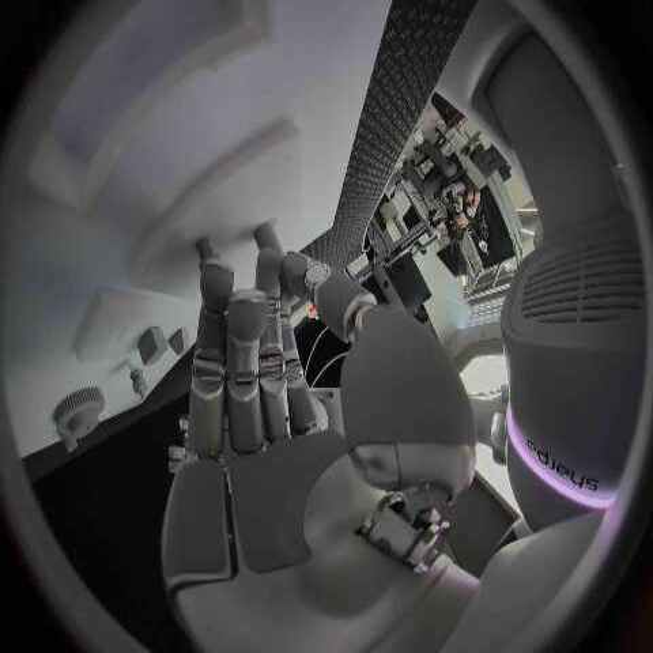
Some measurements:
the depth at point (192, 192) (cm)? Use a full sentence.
Point (192, 192) is at a depth of 6.3 cm.
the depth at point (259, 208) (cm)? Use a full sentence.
Point (259, 208) is at a depth of 10.8 cm.
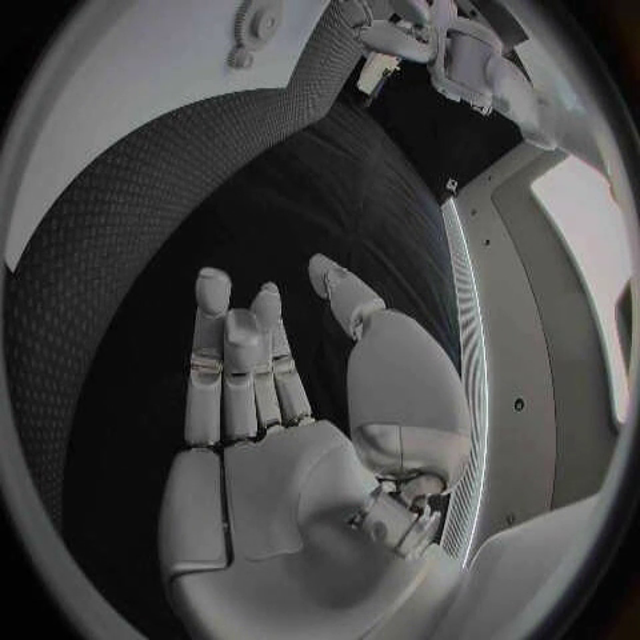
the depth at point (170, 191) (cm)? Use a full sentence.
Point (170, 191) is at a depth of 14.6 cm.
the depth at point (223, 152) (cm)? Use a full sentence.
Point (223, 152) is at a depth of 19.4 cm.
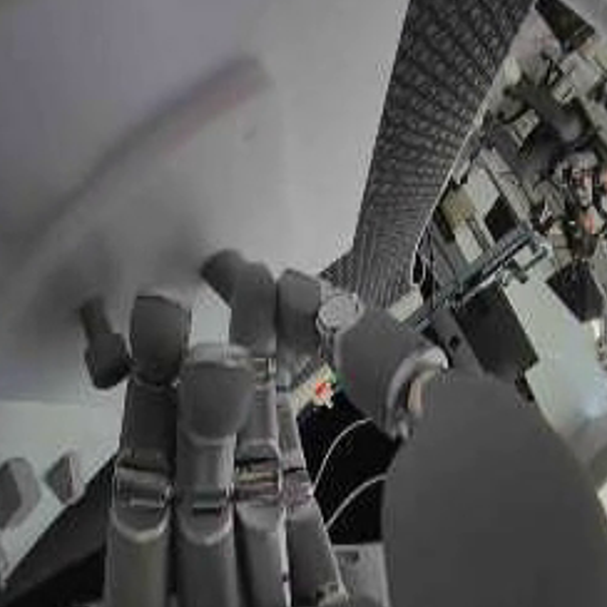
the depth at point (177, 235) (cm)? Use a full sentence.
Point (177, 235) is at a depth of 10.7 cm.
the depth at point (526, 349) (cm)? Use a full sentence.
Point (526, 349) is at a depth of 111.5 cm.
